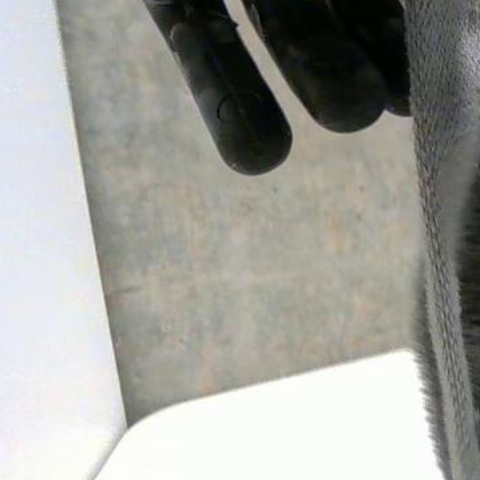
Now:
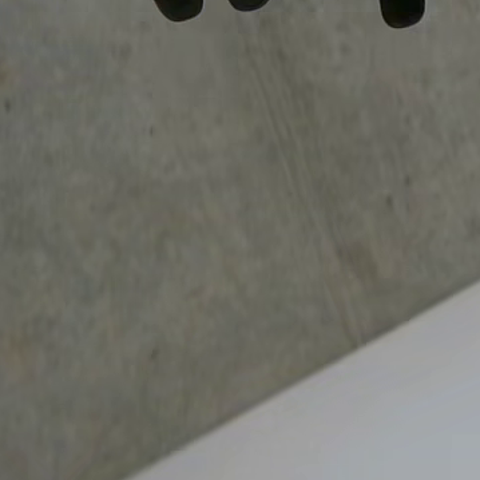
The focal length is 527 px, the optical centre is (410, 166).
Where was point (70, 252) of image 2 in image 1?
[379, 166]
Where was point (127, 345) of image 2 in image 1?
[405, 249]
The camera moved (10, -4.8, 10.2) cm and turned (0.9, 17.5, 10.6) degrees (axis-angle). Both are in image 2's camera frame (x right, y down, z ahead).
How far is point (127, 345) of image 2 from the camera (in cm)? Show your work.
In image 1: (405, 249)
Lens distortion: small
Corrected for the turn = (405, 249) rotated by (-0.9, -17.5, -10.6) degrees = (257, 277)
Disparity in x = 257 - 127 = 130 px
Pixels from centre = 257 - 410 = -153 px
Depth = (focal length * move right - pixels from centre * move ahead) / disparity = (527 * 10 - (-153) * 10.2) / 130 = (5270 - (-1560.6)) / 130 = 6830.6 / 130 = 52.5 cm
